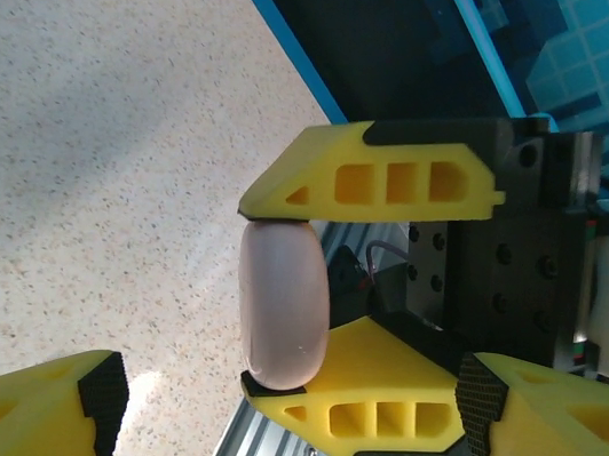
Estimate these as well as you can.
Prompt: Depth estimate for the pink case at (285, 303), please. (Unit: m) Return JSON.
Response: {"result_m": 0.106}

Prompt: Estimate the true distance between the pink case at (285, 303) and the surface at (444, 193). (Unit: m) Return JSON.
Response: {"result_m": 0.050}

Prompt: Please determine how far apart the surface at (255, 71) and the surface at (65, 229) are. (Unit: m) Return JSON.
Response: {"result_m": 0.308}

